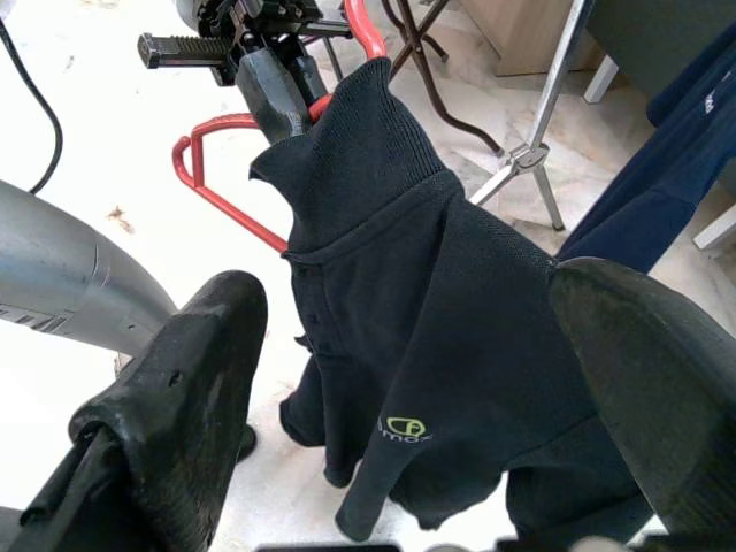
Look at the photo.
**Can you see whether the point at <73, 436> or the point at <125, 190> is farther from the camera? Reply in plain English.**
The point at <125, 190>, it's more distant.

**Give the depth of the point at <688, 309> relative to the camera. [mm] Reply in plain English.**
75 millimetres.

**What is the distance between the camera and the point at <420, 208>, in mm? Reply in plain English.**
171 millimetres, roughly.

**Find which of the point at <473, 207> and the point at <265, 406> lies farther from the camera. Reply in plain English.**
The point at <265, 406>, it's more distant.

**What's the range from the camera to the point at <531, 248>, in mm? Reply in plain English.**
I'd say 162 millimetres.

